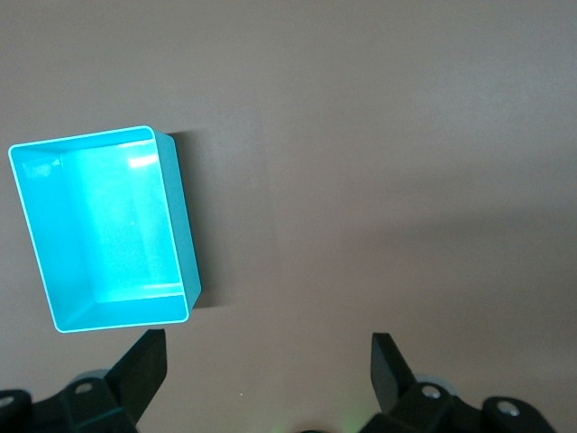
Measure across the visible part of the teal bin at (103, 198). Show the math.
Physical size ≈ 25.9 cm
Edges: (33, 245), (187, 217)
Apparent size = sqrt((187 - 33)^2 + (245 - 217)^2) = 157 px
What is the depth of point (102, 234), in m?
0.670
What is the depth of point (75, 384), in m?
0.107
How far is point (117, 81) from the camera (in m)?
0.615
